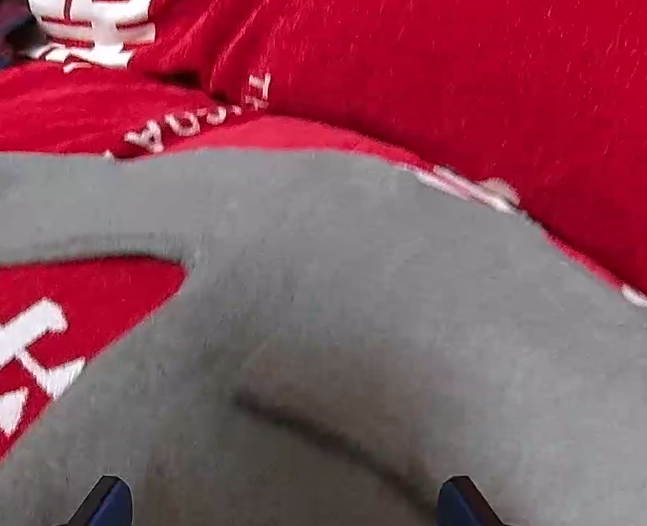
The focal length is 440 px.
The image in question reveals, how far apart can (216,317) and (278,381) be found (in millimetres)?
36

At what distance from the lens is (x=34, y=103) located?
0.35 meters

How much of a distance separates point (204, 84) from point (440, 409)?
15.77 inches

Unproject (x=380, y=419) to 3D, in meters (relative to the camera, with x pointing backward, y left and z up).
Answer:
(-0.161, -0.023, -0.059)

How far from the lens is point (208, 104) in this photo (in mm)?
431

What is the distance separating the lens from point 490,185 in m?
0.35

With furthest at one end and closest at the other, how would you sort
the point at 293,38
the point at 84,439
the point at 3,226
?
the point at 293,38
the point at 3,226
the point at 84,439

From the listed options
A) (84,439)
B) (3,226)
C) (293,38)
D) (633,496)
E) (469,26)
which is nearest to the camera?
(84,439)

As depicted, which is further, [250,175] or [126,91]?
[126,91]

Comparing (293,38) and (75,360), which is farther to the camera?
(293,38)

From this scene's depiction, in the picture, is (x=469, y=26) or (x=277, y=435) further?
(x=469, y=26)

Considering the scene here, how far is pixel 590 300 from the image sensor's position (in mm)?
268

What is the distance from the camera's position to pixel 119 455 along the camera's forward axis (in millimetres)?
128

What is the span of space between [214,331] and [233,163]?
0.15 metres

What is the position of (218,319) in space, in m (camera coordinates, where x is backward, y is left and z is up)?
(-0.173, 0.042, -0.022)

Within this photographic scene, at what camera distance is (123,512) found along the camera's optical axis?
9.1 centimetres

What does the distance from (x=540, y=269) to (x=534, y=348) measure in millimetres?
83

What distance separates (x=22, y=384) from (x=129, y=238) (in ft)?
0.28

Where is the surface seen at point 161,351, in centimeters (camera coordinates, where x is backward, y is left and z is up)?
(-15.7, 6.1, -3.2)

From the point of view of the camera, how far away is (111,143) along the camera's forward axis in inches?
12.59

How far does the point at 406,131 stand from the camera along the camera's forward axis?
1.198 ft

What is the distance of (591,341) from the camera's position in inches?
9.16

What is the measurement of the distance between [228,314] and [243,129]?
260mm
